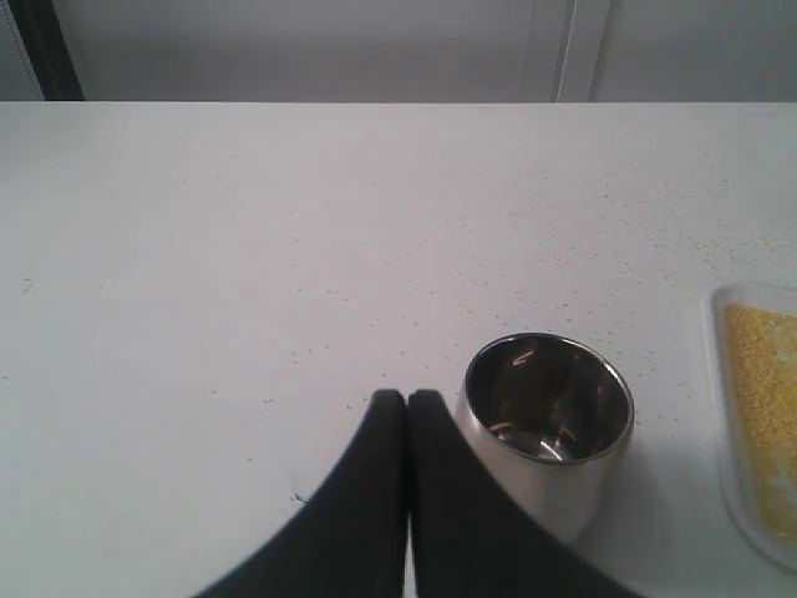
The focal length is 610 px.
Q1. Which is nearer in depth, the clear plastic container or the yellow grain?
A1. The clear plastic container.

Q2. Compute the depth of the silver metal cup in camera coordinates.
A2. Approximately 29.0 cm.

